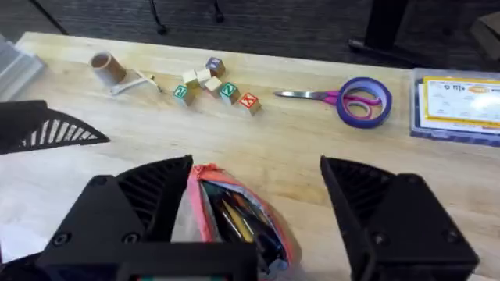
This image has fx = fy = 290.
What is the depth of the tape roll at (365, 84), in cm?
56.8
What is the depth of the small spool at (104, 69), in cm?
69.3
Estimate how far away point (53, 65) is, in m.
0.781
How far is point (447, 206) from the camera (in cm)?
45.6
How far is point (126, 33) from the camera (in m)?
2.222
